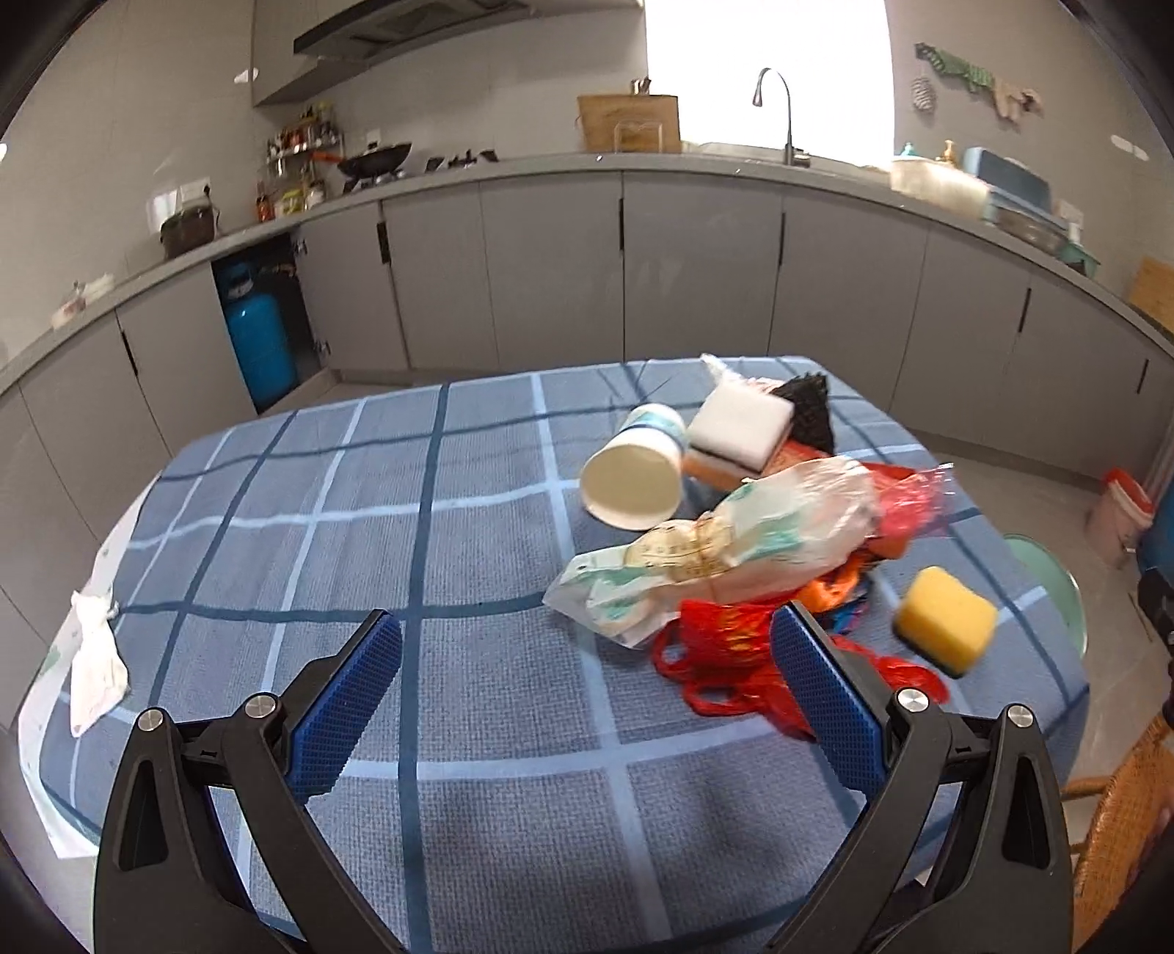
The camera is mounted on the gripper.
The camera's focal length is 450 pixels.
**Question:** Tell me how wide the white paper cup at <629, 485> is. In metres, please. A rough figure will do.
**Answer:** 0.06 metres

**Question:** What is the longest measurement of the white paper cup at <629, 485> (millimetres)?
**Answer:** 87 millimetres

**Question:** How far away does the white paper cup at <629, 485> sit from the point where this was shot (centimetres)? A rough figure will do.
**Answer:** 30 centimetres

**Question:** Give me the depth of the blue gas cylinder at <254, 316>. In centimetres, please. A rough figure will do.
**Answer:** 131 centimetres

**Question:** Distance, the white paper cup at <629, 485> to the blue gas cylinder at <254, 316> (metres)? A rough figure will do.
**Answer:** 1.75 metres

